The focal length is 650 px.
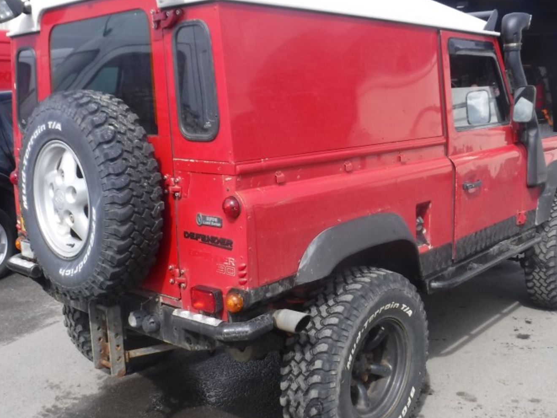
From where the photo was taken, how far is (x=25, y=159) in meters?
3.05

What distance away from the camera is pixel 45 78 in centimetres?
346

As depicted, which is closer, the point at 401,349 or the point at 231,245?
the point at 231,245

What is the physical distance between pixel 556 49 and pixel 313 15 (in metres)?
22.5

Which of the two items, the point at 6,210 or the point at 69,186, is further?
the point at 6,210

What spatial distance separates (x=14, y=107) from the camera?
390 centimetres

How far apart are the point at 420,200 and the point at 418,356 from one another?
0.81 m

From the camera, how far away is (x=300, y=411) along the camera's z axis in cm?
281

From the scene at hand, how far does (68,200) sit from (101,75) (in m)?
0.65

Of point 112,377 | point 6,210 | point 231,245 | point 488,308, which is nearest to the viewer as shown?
point 231,245

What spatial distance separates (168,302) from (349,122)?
1.18m

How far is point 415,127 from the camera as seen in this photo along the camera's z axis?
3.48m

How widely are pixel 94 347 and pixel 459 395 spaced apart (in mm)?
2057

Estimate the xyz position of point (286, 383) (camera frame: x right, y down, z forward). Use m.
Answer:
(0.04, 0.77, 2.87)

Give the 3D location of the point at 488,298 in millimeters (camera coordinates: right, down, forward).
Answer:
(1767, 752, 5382)

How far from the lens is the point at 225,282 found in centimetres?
263

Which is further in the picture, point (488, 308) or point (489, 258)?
point (488, 308)

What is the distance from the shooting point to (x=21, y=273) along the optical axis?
135 inches

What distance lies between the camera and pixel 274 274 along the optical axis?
267 centimetres

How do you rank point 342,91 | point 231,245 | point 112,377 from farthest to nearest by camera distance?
point 112,377
point 342,91
point 231,245

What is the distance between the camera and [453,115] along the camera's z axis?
381 cm

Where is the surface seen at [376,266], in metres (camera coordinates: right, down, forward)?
(0.51, 0.30, 3.34)

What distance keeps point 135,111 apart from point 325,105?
0.87 metres
